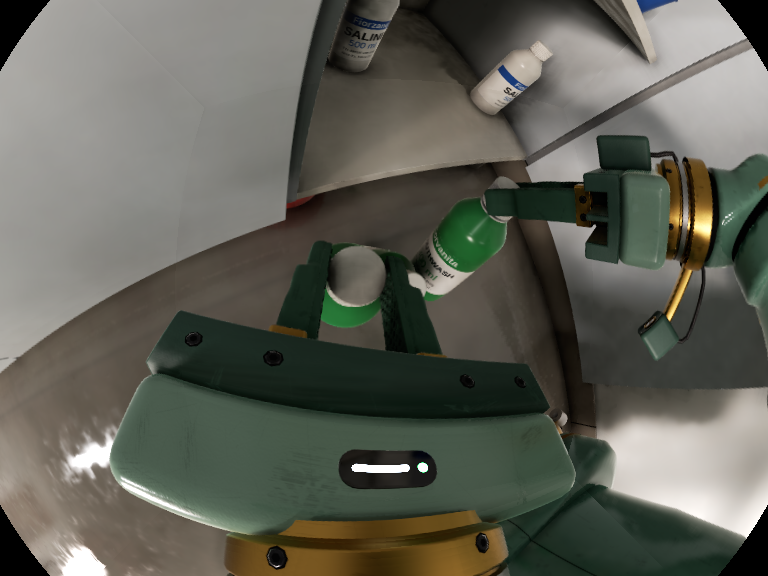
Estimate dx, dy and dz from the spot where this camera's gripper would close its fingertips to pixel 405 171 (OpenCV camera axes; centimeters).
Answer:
(4.5, -14.5, 18.6)

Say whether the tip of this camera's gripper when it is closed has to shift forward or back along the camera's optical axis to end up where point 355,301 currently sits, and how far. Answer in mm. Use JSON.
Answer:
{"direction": "back", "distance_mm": 19}

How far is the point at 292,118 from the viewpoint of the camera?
125 mm

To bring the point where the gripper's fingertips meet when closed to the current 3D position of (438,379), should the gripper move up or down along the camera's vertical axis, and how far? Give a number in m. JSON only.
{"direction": "down", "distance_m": 0.038}

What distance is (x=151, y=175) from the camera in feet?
0.329

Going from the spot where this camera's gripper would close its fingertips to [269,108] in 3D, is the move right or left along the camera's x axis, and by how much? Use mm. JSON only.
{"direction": "left", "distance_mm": 44}

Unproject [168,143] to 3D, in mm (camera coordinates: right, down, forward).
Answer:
(-109, -73, 89)

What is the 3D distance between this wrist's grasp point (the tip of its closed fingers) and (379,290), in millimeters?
25

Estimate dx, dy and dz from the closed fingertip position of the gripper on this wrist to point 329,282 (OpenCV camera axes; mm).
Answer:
(-11, 11, -21)

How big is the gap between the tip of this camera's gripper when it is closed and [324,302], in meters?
0.033

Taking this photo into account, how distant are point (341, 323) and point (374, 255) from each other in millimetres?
59

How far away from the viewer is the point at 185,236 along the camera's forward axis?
7.50 inches

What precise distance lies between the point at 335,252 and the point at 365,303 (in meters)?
0.050

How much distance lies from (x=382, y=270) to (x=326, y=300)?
0.045 metres

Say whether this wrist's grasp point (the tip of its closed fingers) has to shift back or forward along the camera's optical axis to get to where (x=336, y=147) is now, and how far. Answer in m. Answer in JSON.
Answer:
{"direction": "forward", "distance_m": 0.144}

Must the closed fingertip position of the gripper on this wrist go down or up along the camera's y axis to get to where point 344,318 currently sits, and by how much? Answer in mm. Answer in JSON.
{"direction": "down", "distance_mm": 33}

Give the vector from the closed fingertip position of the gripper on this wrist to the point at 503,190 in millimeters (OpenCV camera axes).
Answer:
(103, -57, 19)

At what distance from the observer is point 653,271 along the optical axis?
0.281 m

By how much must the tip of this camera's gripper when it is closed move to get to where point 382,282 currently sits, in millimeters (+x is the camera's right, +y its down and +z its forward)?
(15, 11, -15)

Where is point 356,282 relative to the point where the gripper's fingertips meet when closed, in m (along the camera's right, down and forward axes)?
(0.002, 0.011, -0.018)
